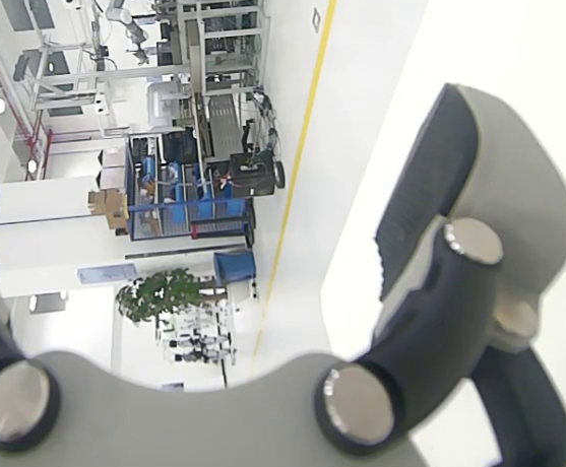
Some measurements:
**Question:** What's the difference between how far the spot at column 240, row 66 is and how far the spot at column 285, row 32 is from the camera? (in meters) Number only.
**Answer:** 1.04

**Question:** Which is farther from the spot the photo was taken from, the spot at column 287, row 253 or the spot at column 196, row 220?
**Answer:** spot at column 196, row 220

**Question:** the depth at the spot at column 207, row 168? (in meters) Number only.
**Answer:** 4.71

**Question:** I'd like the distance from the camera to the spot at column 46, row 96. (in meters) Number only.
**Answer:** 4.27

